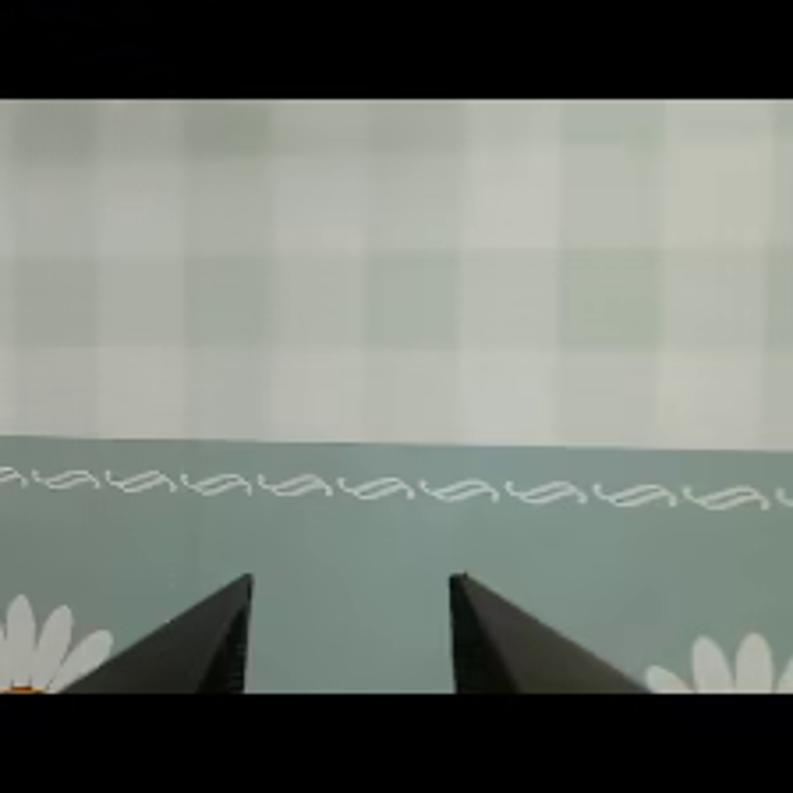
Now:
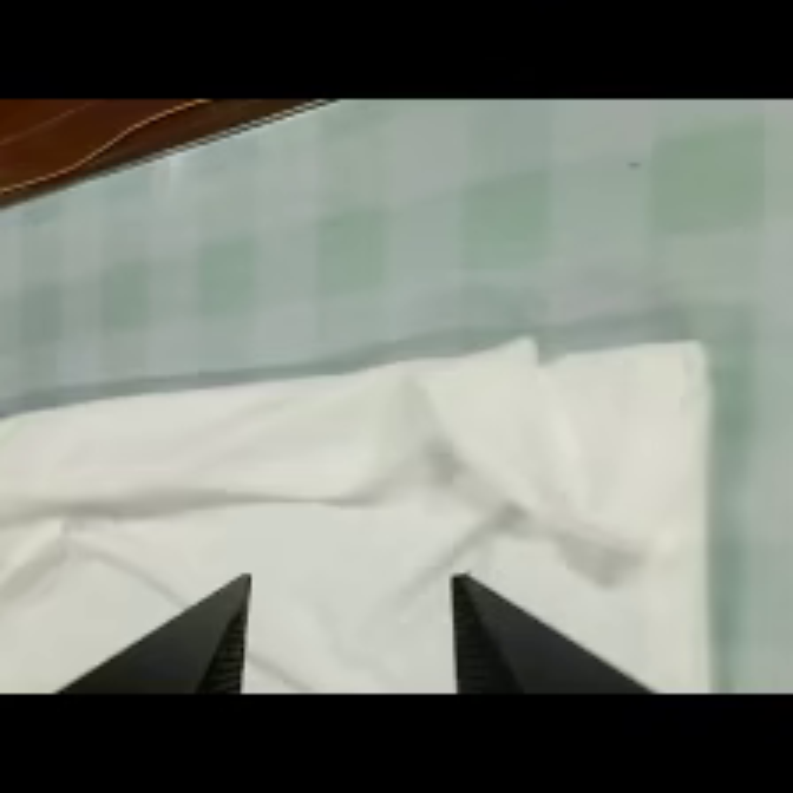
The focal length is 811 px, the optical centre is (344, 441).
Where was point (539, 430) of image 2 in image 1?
out of view
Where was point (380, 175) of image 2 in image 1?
out of view
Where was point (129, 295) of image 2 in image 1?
out of view
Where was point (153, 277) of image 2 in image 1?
out of view
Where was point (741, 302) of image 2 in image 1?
out of view
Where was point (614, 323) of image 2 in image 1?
out of view
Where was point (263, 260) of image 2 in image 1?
out of view
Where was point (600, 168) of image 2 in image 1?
out of view
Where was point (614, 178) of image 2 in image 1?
out of view
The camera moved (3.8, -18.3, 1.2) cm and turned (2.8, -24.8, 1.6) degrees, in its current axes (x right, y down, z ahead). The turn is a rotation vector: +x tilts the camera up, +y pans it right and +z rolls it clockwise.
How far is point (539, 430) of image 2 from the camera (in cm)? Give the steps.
In image 1: out of view, so can't triangulate
Depth by eye ≈ 33.8 cm
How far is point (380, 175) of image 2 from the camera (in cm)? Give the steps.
In image 1: out of view, so can't triangulate
Depth by eye ≈ 38.4 cm
